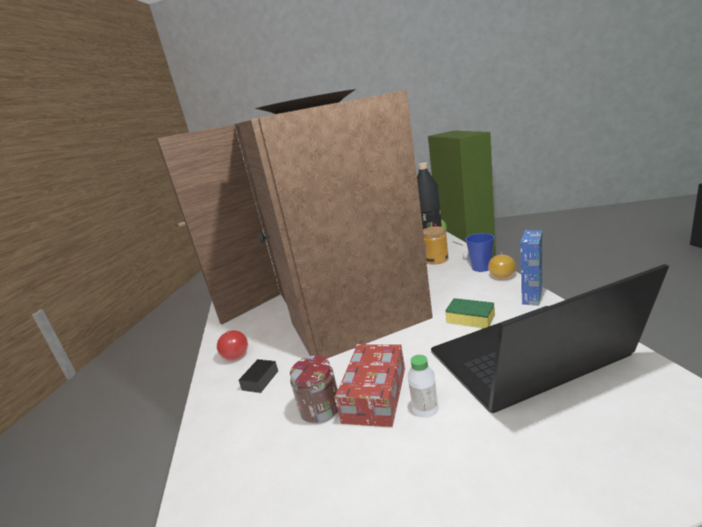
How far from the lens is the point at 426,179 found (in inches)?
52.84

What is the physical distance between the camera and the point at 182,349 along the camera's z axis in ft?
8.74

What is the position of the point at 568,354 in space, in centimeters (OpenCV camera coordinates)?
(37.4, 15.6, 68.0)

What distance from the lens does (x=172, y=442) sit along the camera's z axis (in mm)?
1864

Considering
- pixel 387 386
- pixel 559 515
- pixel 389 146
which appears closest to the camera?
pixel 559 515

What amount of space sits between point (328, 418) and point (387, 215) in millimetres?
440

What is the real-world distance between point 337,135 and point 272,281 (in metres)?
0.63

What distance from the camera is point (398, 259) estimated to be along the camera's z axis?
927 mm

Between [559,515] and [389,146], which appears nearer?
[559,515]

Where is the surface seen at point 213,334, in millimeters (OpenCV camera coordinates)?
(-399, 205, 1147)

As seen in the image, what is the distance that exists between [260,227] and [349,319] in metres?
0.47

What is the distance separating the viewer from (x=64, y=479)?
1769 mm

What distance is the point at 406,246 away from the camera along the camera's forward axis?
3.035 ft

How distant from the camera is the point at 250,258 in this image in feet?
3.99

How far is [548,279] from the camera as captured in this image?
2651mm

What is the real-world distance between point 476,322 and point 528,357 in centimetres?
29.5

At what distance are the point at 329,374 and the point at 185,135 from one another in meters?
0.73

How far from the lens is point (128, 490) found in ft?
5.41

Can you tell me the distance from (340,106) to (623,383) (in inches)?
28.73

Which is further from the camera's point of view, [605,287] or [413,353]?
[413,353]

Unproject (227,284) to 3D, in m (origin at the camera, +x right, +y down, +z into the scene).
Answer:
(-0.368, 0.062, 1.179)

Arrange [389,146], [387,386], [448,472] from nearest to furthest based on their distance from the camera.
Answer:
[448,472]
[387,386]
[389,146]

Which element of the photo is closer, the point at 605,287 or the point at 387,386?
the point at 605,287
